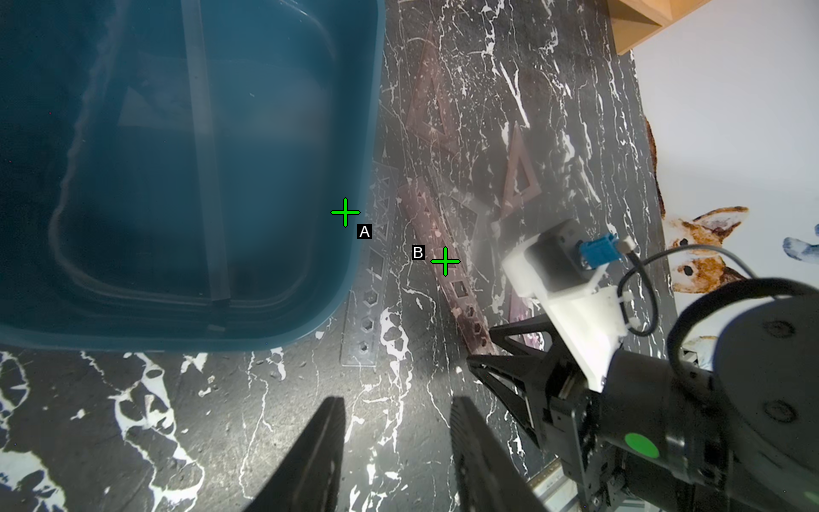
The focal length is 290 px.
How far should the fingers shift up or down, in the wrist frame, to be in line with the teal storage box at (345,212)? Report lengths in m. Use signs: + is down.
-0.026
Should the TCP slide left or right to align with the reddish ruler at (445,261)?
right
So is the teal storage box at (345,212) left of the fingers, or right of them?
left
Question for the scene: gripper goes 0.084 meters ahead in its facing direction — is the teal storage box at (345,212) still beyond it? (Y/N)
Y
